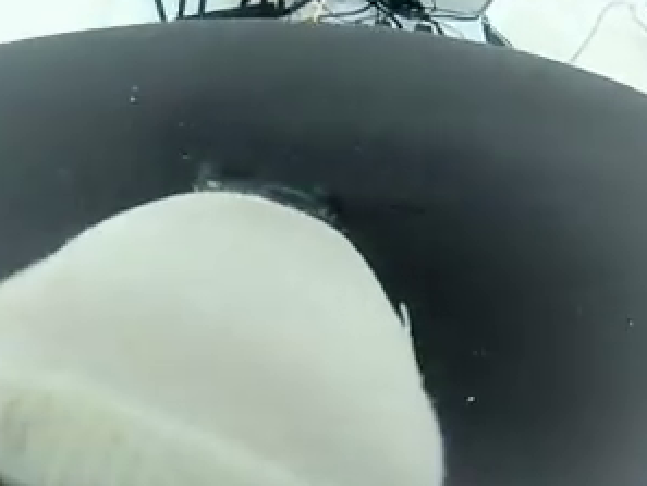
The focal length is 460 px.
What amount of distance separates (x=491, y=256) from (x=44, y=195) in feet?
0.501

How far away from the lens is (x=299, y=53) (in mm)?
150

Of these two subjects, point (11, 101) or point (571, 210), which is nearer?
point (11, 101)

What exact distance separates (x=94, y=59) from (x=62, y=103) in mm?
20

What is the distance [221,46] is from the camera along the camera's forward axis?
146 millimetres

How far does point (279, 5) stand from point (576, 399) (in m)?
0.857

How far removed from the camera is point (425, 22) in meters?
0.834

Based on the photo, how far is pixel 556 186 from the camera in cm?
15.9

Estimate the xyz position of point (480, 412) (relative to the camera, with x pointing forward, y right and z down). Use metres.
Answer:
(0.146, 0.057, 0.056)

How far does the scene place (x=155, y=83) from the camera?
0.465 feet

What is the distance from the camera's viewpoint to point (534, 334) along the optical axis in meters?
0.152

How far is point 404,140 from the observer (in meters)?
0.151

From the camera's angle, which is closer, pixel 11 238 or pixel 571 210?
pixel 11 238

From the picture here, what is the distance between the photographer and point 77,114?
13.7 cm

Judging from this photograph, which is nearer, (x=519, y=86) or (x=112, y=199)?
(x=112, y=199)

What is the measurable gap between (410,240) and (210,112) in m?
0.076

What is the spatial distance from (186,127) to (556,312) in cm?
14.5

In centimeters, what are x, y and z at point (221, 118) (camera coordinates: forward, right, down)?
(14.3, -3.2, -4.1)

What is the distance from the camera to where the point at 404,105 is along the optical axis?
15.3 cm

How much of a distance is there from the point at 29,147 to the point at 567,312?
203mm

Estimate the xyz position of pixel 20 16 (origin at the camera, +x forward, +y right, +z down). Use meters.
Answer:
(0.875, -0.711, -0.607)
